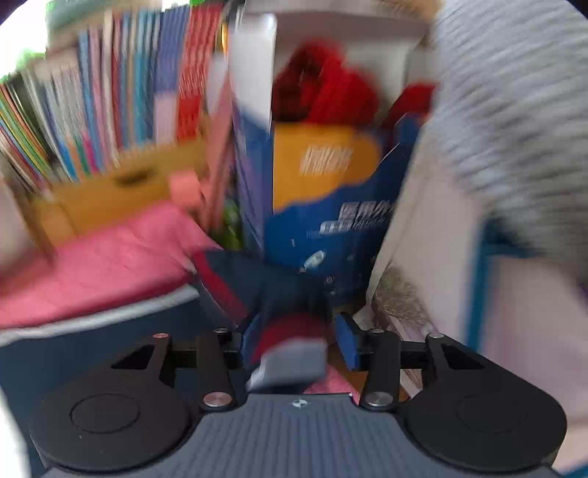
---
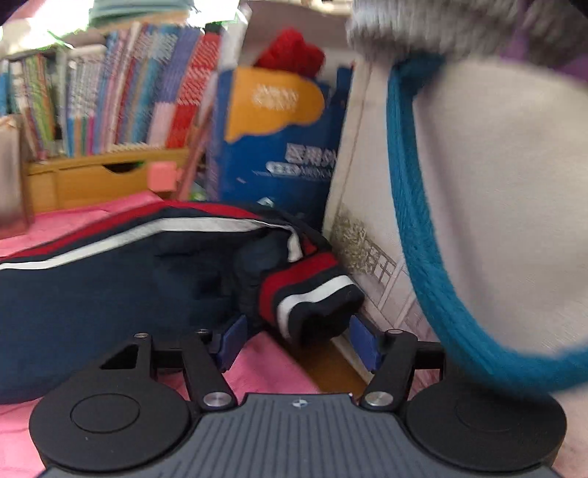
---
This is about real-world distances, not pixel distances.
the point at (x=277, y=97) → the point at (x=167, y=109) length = 0.310 metres
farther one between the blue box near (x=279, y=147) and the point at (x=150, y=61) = the point at (x=150, y=61)
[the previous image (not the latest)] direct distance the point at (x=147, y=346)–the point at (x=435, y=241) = 0.205 metres
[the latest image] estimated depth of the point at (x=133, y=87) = 0.319 metres
